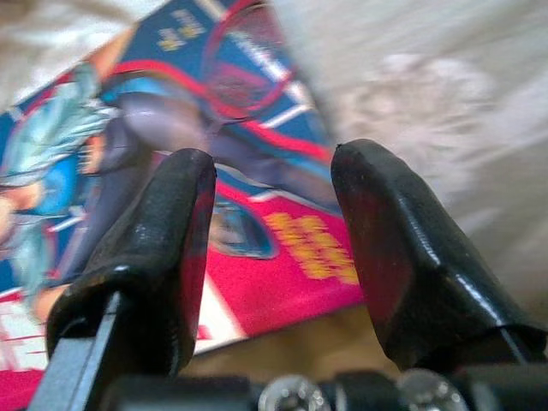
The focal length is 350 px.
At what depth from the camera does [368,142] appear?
0.328ft

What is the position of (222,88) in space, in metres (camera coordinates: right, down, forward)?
(-0.021, -0.050, 0.149)

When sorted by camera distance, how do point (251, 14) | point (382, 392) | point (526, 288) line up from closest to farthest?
point (382, 392) < point (526, 288) < point (251, 14)

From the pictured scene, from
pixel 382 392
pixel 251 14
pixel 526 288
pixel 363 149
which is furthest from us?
pixel 251 14

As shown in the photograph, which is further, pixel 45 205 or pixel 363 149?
pixel 45 205

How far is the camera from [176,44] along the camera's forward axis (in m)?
0.156

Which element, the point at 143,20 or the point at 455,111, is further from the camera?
the point at 143,20

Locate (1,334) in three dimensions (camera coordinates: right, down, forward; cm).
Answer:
(-12.8, 6.3, 16.1)

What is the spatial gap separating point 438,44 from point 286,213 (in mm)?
94

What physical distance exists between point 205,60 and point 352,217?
0.337ft

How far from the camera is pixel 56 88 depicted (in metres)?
0.174

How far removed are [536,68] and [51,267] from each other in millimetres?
217

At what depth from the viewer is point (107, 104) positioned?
0.164 meters

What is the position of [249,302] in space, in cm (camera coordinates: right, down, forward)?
(-0.8, 3.7, 12.5)

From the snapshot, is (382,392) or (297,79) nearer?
(382,392)

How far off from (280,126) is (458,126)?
0.224 feet

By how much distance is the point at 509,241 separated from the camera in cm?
12.1

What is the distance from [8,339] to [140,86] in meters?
0.134

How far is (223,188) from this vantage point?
13.8 cm

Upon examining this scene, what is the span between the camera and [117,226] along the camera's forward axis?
0.060m

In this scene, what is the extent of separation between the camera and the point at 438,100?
0.132m

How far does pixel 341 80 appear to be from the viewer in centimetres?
14.8

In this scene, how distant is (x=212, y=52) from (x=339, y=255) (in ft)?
0.344
